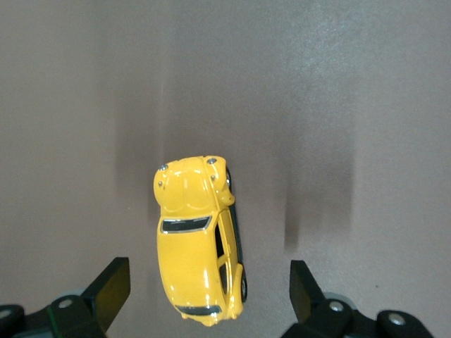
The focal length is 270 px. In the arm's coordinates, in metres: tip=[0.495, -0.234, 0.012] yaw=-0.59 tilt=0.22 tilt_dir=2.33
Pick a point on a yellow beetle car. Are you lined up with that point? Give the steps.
Yellow beetle car: at (198, 246)
Going straight down, the gripper lands at: (210, 275)
Gap right in the picture ≈ -0.003 m
Gap up in the picture ≈ 0.022 m
Picture right, in the arm's axes = (cos(yaw), sin(yaw)) = (cos(-0.59), sin(-0.59)) = (0.831, -0.556)
Picture up, in the arm's axes = (-sin(yaw), cos(yaw)) = (0.556, 0.831)
Move = gap right × picture right + gap up × picture up = -0.003 × (0.831, -0.556) + 0.022 × (0.556, 0.831) = (0.010, 0.020) m
Target = tip + move = (0.495, -0.234) + (0.010, 0.020) = (0.505, -0.214) m
Length of the move = √(0.010² + 0.020²) = 0.022 m
Lined up (within 0.02 m)? 0.022 ≥ 0.02, so no
